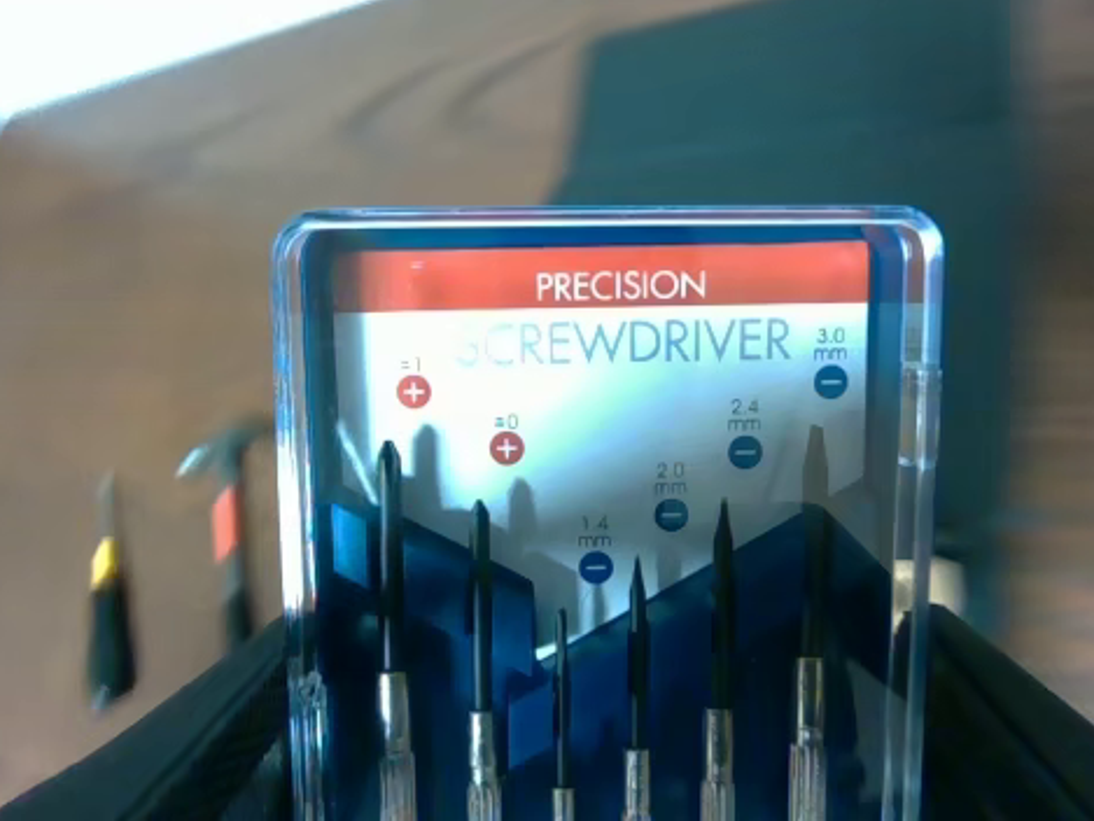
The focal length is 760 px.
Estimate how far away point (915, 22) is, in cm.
30.7
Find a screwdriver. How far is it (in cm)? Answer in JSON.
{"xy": [108, 656], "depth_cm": 45.3}
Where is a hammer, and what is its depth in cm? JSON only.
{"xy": [218, 458], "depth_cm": 46.0}
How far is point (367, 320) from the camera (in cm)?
8.1
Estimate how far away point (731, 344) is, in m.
0.079
